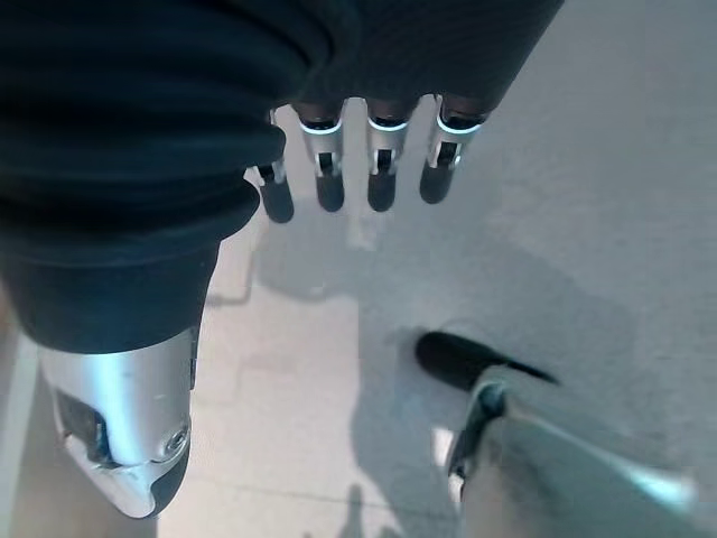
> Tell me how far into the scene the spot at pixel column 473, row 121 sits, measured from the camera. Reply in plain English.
The camera is 12.4 cm from the spot at pixel column 473, row 121.
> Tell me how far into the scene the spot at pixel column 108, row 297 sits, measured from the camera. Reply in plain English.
The camera is 7.0 cm from the spot at pixel column 108, row 297.
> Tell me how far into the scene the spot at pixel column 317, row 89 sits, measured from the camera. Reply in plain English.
The camera is 8.5 cm from the spot at pixel column 317, row 89.
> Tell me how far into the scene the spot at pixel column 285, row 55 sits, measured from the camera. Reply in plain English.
The camera is 6.0 cm from the spot at pixel column 285, row 55.
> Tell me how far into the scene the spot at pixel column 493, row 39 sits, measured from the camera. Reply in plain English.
The camera is 7.5 cm from the spot at pixel column 493, row 39.
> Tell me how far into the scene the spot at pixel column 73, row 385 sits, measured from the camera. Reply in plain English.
The camera is 9.6 cm from the spot at pixel column 73, row 385.
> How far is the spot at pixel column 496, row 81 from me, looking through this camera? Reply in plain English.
The depth is 9.0 cm.
